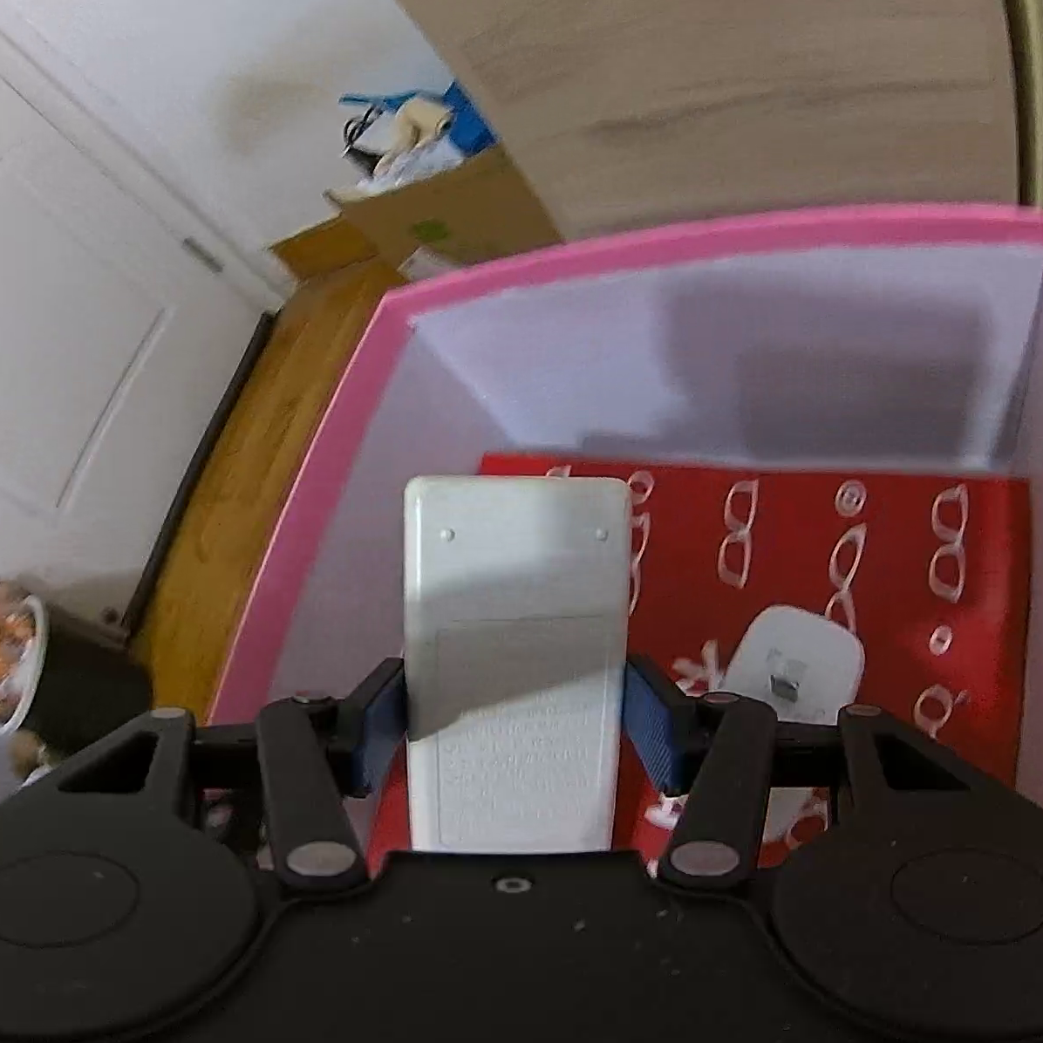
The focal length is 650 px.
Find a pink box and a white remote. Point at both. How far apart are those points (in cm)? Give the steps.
Pink box: pixel (780, 232), depth ~ 14.1 cm
White remote: pixel (515, 664), depth ~ 12.5 cm
Offset across the image ~ 12.0 cm
Depth offset = 14.1 - 12.5 = 1.6 cm
Total distance = sqrt(offset across the image**2 + depth offset**2) = sqrt(12.0**2 + 1.6**2) = 12.1 cm
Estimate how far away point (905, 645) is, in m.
0.17
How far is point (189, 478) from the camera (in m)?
1.19
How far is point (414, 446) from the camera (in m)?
0.22
